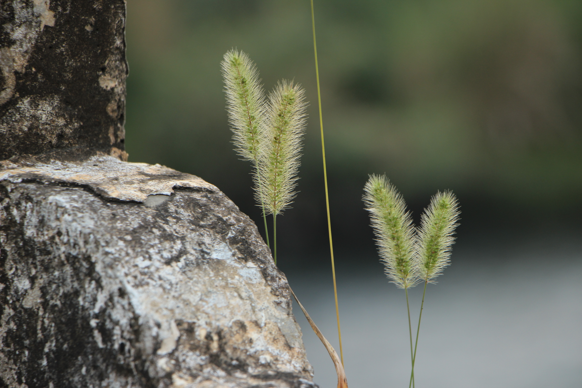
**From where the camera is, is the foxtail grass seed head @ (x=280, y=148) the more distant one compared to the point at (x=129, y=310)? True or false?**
True

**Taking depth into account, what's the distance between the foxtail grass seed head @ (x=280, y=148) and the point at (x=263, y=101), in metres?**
Around 0.023 metres

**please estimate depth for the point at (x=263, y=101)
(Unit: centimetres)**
Around 23.5 centimetres

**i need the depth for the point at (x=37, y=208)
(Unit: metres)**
Around 0.200 metres

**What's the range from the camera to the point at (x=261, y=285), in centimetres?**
Around 20.2 centimetres

